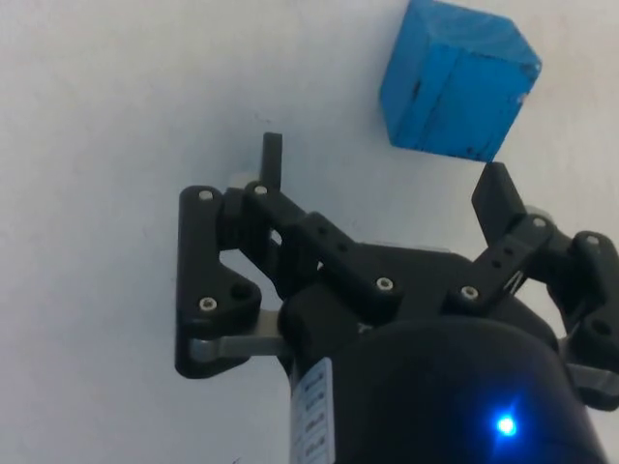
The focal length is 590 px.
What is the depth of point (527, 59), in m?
0.239
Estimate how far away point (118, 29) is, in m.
0.277
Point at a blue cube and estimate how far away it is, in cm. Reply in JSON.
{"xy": [462, 70], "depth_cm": 23.8}
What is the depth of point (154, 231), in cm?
36.1
